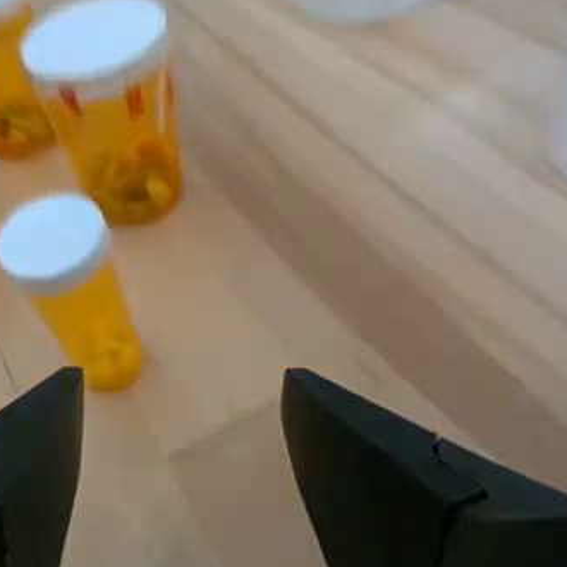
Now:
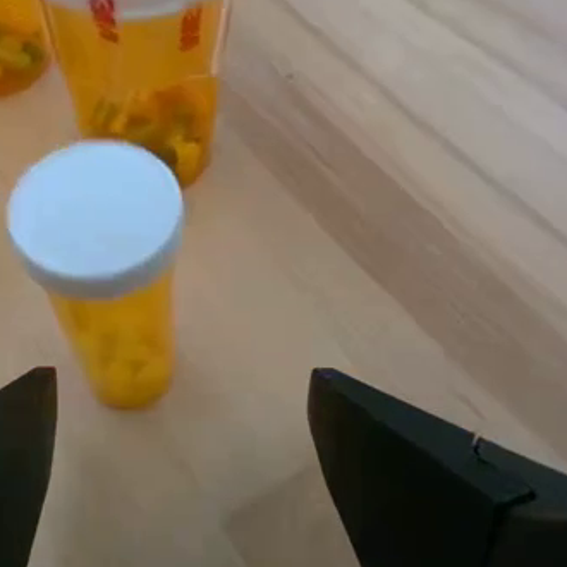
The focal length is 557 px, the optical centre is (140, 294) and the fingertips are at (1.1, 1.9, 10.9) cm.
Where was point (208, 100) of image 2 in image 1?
[173, 151]
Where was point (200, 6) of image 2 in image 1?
[138, 85]
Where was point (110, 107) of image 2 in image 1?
[102, 161]
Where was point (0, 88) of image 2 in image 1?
[28, 152]
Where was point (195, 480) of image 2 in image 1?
[153, 437]
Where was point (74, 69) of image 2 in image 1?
[68, 136]
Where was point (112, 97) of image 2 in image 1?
[91, 154]
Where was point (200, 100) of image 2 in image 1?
[167, 151]
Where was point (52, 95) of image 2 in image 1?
[67, 154]
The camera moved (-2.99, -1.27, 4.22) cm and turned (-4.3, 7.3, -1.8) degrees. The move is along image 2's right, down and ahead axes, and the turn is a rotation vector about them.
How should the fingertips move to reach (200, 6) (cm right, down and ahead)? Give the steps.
Same point in image 1: (138, 85)
Lens distortion: small
With the camera's turn undone = (138, 85) rotated by (4.3, -7.3, 1.8) degrees = (73, 33)
Disparity in x = 73 - 200 = -127 px
Pixels from centre = 73 - 140 = -67 px
Depth = (focal length * move right - pixels from centre * move ahead) / disparity = (557 * (-2.99) - (-67) * 4.22) / (-127) = (-1665.43 - (-282.74)) / (-127) = -1382.69 / (-127) = 10.9 cm
Right of the camera = (x - centre x) * depth / focal length = (200 - 140) * 10.9 / 557 = 1.2 cm
Down from the camera = (y - centre y) * depth / focal length = (6 - 294) * 10.9 / 557 = -5.6 cm
From the fingertips = (right, down, depth) - fingertips = (1.2, -5.6, 10.9) - (1.1, 1.9, 10.9) = (0.1, -7.5, 0.0) cm
Between the fingers? no
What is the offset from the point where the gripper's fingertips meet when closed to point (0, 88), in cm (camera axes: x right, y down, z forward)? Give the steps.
Same point in image 1: (28, 152)
Lens distortion: small
With the camera's turn undone = (28, 152) rotated by (4.3, -7.3, 1.8) degrees = (-46, 96)
Disparity in x = -46 - 0 = -46 px
Pixels from centre = -46 - 140 = -186 px
Depth = (focal length * move right - pixels from centre * move ahead) / disparity = (557 * (-2.99) - (-186) * 4.22) / (-46) = (-1665.43 - (-784.92)) / (-46) = -880.51 / (-46) = 19.1 cm
Right of the camera = (x - centre x) * depth / focal length = (0 - 140) * 19.1 / 557 = -4.8 cm
Down from the camera = (y - centre y) * depth / focal length = (88 - 294) * 19.1 / 557 = -7.1 cm
From the fingertips = (right, down, depth) - fingertips = (-4.8, -7.1, 19.1) - (1.1, 1.9, 10.9) = (-5.9, -9.0, 8.2) cm
Between the fingers? no
